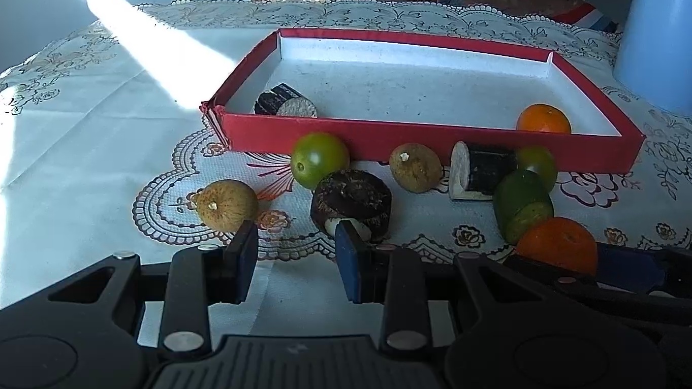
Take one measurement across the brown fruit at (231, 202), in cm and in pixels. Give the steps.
Real size ≈ 3.0 cm
Opposite edges: (201, 221), (252, 189)
Size in the image = √((252 − 201)² + (221 − 189)²) = 60 px
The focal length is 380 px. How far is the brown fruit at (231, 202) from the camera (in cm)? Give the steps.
Depth = focal length × real size / size in the image = 380 × 3.0 / 60 = 19.0 cm
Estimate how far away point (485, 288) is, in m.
0.07
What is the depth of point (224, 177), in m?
0.23
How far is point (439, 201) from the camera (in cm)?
20.6
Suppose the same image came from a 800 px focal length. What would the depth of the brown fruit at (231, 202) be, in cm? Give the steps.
Depth = focal length × real size / size in the image = 800 × 3.0 / 60 = 40.0 cm
